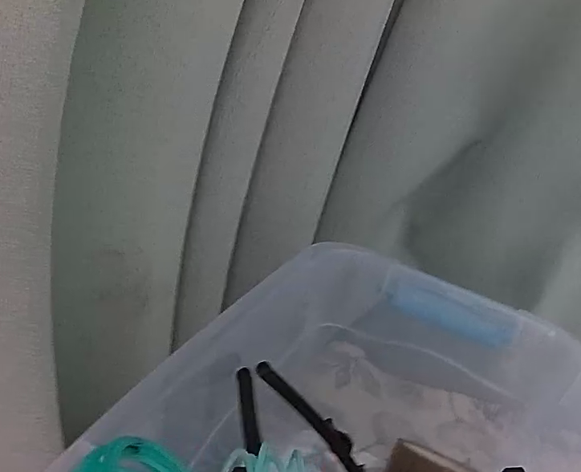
Question: Check whether the distance from the camera to the point at (375,166) is below 90 centimetres.
Answer: Yes

Question: Check whether the distance from the camera to the point at (577,44) is below 50 centimetres.
Answer: Yes

Question: Check whether the distance from the camera to the point at (26,88) is below 20 centimetres.
Answer: Yes

